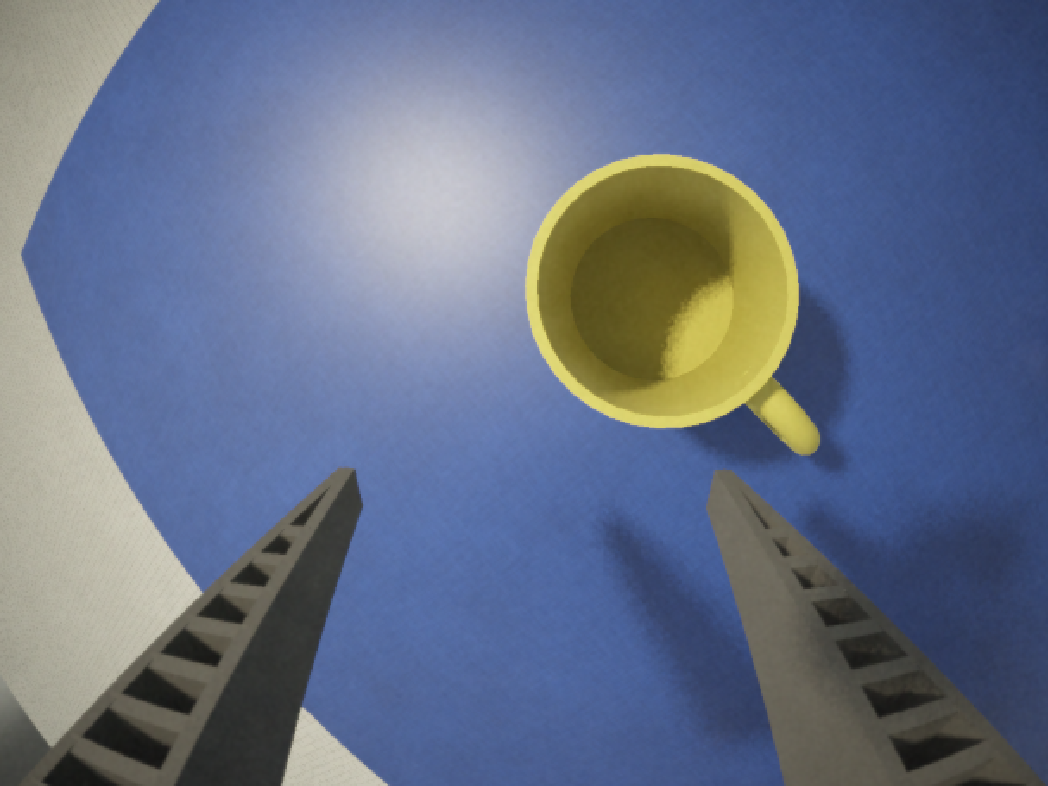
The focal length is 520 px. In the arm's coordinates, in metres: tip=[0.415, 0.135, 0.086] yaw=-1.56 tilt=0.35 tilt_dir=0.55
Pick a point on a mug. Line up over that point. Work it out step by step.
Mug: at (667, 297)
Spot straight below the gripper: (580, 407)
Error right in the image ≈ 0.034 m
Error up in the image ≈ 0.047 m
Image right, in the arm's axes = (cos(yaw), sin(yaw)) = (cos(-1.56), sin(-1.56)) = (0.011, -1.000)
Image up, in the arm's axes = (-sin(yaw), cos(yaw)) = (1.000, 0.011)
Move = error right × image right + error up × image up = 0.034 × (0.011, -1.000) + 0.047 × (1.000, 0.011) = (0.047, -0.033) m
New position = tip + move = (0.415, 0.135) + (0.047, -0.033) = (0.462, 0.102) m
Length of the move = √(0.047² + (-0.033)²) = 0.057 m
Lined up already (within 0.02 m)? 0.057 ≥ 0.02, so no
